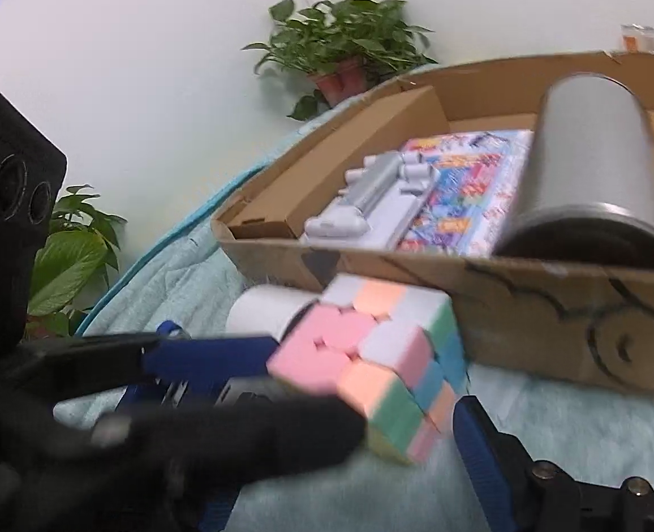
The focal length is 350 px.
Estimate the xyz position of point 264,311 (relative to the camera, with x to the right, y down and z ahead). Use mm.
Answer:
(-33, 24, 180)

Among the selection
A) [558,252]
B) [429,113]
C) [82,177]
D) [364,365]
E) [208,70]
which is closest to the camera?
[558,252]

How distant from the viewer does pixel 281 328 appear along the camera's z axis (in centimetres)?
16.3

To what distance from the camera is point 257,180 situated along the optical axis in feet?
0.990

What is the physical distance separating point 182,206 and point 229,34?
520mm

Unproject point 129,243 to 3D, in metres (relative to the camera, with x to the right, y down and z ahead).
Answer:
(-0.494, -0.066, 0.768)

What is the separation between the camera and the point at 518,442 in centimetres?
7.5

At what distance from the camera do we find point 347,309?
0.136 m

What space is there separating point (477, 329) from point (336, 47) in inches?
34.80

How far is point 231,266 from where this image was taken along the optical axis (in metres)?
0.350

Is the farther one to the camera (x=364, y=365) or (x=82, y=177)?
(x=82, y=177)

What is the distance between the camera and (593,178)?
0.274ft

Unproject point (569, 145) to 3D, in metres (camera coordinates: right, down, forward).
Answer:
(0.089, -0.048, 0.102)

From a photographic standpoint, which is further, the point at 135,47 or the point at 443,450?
the point at 135,47

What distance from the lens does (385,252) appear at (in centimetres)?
13.4

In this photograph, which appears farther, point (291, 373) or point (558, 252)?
point (291, 373)

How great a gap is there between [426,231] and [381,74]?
0.927 metres

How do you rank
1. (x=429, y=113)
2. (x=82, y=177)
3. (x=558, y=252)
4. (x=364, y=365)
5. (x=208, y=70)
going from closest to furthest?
(x=558, y=252)
(x=364, y=365)
(x=429, y=113)
(x=82, y=177)
(x=208, y=70)

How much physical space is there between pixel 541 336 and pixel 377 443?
72 millimetres

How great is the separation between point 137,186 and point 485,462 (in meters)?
0.895

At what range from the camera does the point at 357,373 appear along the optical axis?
11.0 cm

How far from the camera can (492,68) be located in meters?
0.362

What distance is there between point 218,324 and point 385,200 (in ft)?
0.550
